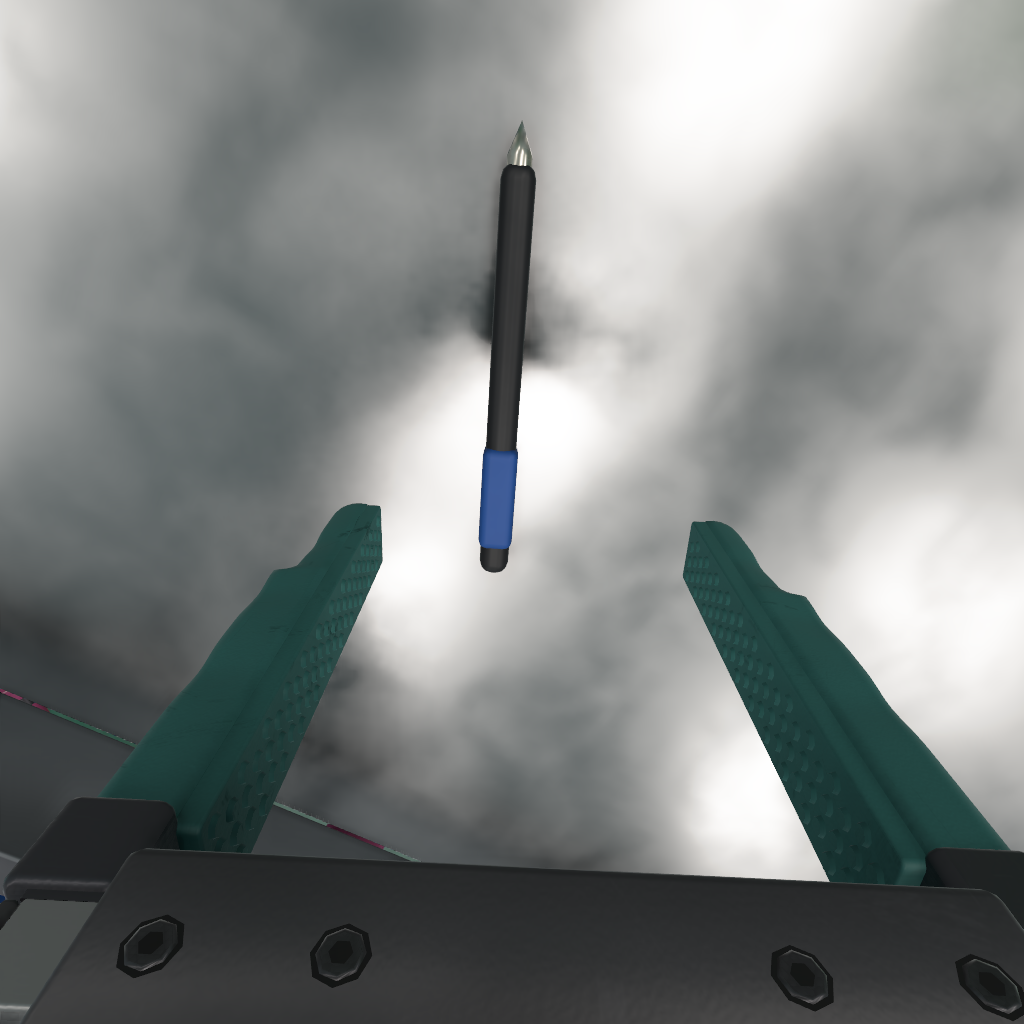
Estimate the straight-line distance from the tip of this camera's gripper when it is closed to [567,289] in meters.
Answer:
0.15

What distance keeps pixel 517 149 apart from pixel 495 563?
6.94 inches

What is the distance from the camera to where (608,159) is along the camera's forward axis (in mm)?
250

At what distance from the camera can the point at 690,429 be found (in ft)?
0.96

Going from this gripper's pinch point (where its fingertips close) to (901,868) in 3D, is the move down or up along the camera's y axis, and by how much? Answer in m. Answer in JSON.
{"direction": "down", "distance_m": 0.034}

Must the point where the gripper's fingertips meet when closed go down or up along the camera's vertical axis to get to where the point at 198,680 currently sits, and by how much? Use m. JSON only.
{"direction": "down", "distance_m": 0.018}

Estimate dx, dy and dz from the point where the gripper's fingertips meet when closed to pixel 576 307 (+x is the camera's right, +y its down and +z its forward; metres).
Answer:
(0.022, -0.096, 0.104)

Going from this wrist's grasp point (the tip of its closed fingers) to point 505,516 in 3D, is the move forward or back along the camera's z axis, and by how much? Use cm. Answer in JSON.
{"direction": "forward", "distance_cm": 12.6}

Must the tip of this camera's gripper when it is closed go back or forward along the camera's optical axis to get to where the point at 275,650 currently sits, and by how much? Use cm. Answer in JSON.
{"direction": "back", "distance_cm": 6.5}

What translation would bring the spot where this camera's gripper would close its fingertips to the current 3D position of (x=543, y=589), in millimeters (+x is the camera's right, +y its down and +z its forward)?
(10, 32, 159)

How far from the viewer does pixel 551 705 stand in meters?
0.36

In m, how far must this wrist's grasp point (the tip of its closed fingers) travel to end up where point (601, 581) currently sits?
0.16

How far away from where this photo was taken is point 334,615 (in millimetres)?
125

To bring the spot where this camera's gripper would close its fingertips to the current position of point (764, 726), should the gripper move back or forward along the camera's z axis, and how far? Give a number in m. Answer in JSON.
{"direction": "back", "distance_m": 0.055}

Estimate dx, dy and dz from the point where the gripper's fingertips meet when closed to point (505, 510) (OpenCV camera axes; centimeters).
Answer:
(-0.9, -0.9, 12.4)

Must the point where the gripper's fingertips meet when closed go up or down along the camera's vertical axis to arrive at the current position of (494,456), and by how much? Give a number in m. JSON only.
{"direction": "up", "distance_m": 0.033}

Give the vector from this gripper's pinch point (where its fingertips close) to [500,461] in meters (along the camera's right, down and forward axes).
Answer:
(-0.011, -0.031, 0.115)

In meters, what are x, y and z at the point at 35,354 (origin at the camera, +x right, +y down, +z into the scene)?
(-0.215, -0.071, 0.284)
